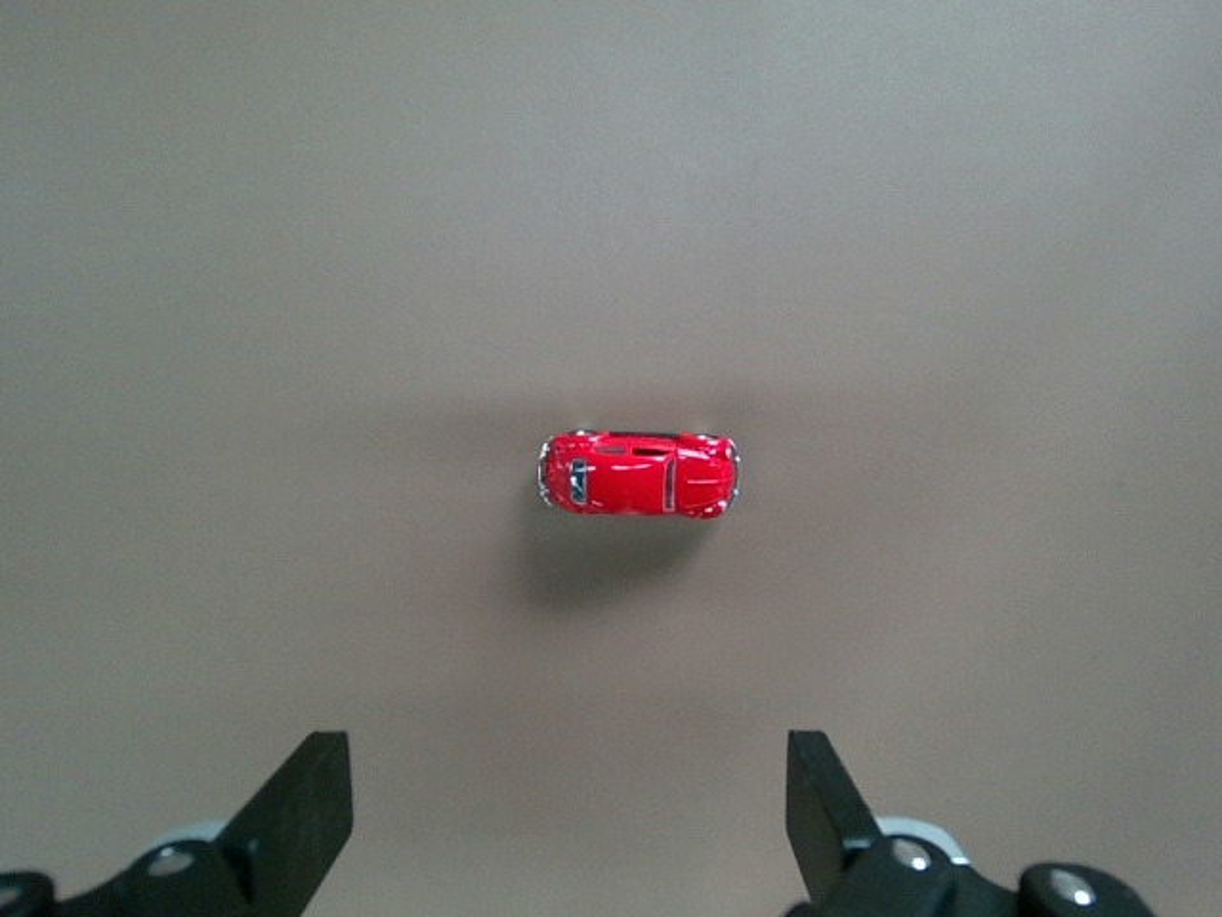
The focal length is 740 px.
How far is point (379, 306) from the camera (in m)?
0.409
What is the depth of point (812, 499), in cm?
43.6
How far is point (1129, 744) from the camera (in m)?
0.475
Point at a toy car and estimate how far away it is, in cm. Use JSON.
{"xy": [608, 472], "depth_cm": 39.3}
